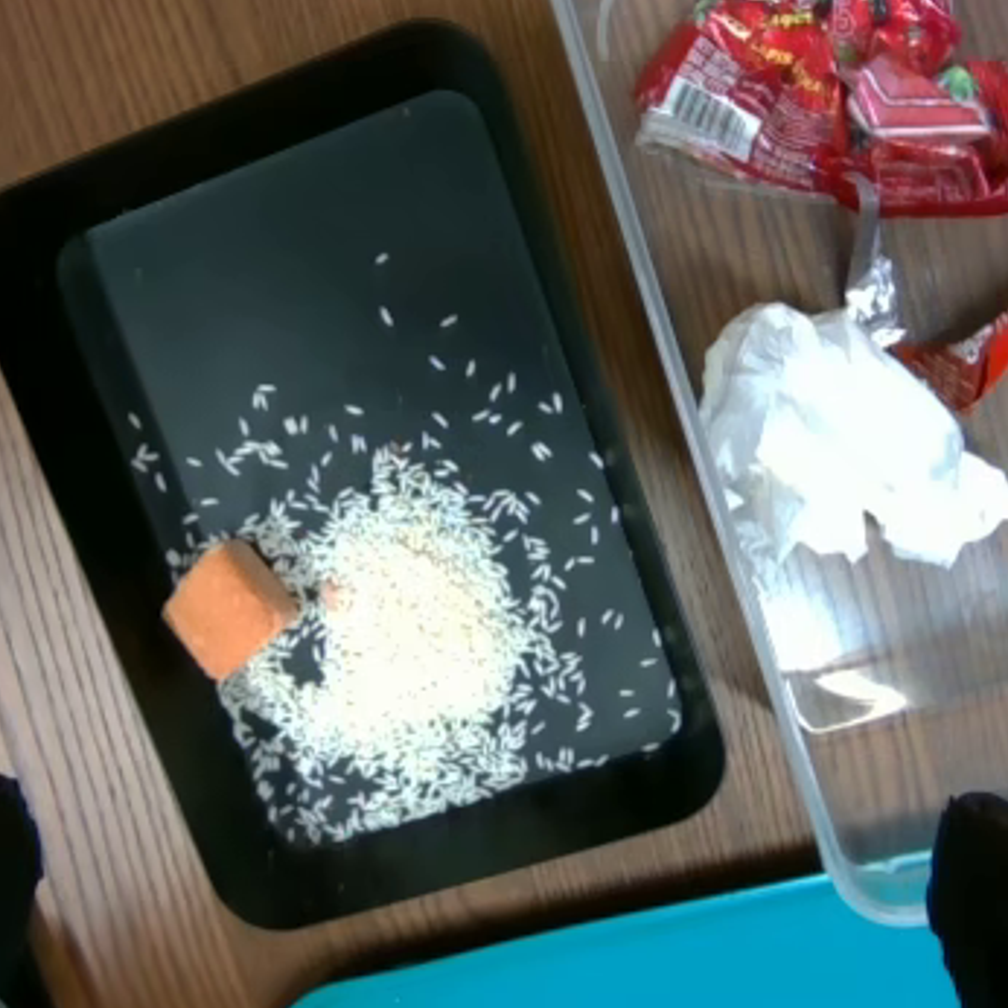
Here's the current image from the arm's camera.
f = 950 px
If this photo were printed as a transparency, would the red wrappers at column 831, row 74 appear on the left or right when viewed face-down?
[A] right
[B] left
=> [B] left
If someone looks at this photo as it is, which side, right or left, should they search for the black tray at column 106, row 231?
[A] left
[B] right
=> [A] left
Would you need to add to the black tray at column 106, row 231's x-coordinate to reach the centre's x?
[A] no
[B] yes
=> [B] yes
